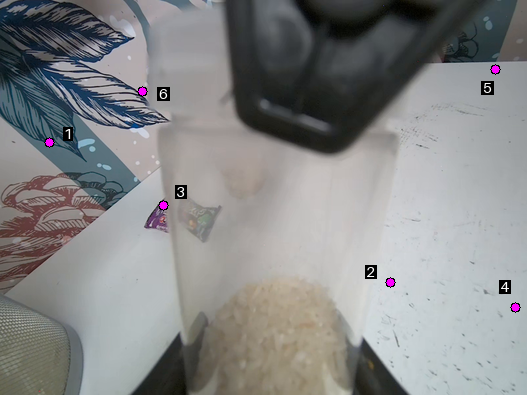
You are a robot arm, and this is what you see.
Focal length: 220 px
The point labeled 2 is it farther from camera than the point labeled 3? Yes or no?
no

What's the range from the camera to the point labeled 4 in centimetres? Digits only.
17.9

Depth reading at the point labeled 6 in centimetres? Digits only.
48.0

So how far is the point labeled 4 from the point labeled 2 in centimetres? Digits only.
9.0

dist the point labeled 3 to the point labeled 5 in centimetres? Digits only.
61.6

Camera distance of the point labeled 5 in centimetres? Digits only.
37.8

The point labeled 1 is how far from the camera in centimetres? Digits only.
40.0

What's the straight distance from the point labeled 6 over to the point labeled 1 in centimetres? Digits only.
19.0

